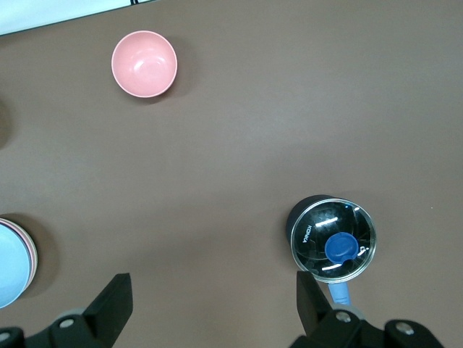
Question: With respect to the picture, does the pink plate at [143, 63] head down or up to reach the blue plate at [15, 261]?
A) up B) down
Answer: B

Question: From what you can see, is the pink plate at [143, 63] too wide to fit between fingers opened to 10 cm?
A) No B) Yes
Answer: B

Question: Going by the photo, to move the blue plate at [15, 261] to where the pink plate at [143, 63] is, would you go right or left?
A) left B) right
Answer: B

